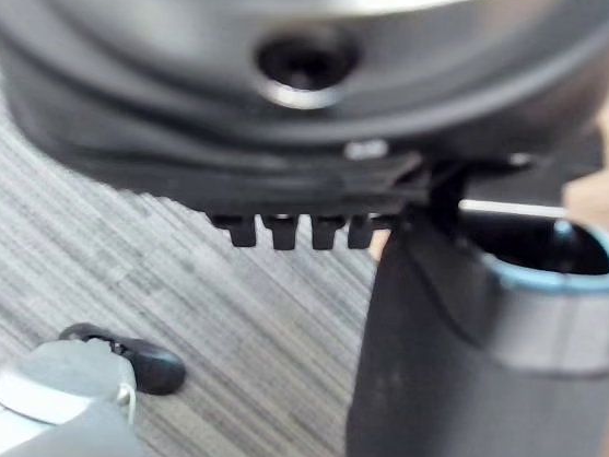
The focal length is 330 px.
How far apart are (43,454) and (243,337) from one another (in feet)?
1.392

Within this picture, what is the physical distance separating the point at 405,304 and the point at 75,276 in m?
0.598

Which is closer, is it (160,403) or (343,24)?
(343,24)

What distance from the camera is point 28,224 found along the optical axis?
505 millimetres

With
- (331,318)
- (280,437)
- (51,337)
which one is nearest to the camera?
(51,337)

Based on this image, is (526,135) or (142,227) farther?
(142,227)

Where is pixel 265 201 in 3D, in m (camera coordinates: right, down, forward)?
(-0.007, -0.005, 0.062)

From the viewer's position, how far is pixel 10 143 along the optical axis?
53.0 cm

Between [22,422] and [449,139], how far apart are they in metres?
0.269

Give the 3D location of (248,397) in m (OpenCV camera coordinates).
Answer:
(-0.098, 0.298, 0.550)

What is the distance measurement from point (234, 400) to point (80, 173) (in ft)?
1.878

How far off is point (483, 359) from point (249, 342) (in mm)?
578

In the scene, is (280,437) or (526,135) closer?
(526,135)

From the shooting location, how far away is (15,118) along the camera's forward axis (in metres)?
0.067

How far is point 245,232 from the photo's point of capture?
114 mm

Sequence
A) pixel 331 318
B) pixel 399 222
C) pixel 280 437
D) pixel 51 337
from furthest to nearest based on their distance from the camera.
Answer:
1. pixel 331 318
2. pixel 280 437
3. pixel 51 337
4. pixel 399 222

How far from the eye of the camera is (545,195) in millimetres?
49

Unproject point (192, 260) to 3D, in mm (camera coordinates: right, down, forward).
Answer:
(-201, 60, 580)

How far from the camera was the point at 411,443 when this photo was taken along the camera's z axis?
0.057 meters

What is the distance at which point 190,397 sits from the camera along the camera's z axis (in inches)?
20.56

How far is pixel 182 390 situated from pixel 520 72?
0.607m

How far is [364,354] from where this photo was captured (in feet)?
0.247

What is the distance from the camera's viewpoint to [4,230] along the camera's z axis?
0.492 meters
